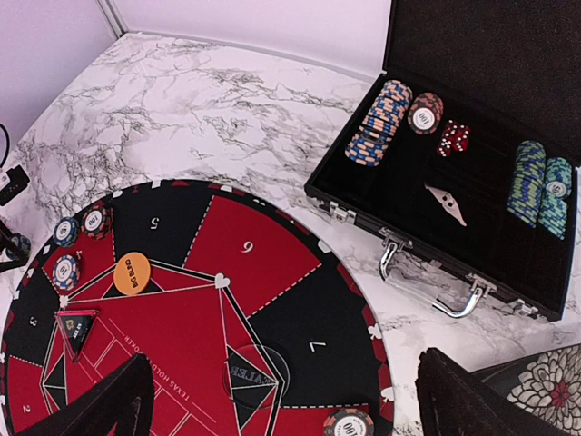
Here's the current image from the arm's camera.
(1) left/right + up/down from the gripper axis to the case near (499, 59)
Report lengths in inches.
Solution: The sideways and vertical offset from the gripper's axis to the case near (499, 59) is 9.5 in to the right and 5.1 in up.
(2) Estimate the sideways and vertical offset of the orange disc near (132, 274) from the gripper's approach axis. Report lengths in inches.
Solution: You'd move 6.4 in to the left and 4.2 in down.
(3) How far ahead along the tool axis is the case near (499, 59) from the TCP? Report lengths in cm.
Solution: About 24.6 cm.
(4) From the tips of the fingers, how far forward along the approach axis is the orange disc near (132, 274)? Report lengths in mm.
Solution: 190 mm in the pointing direction.
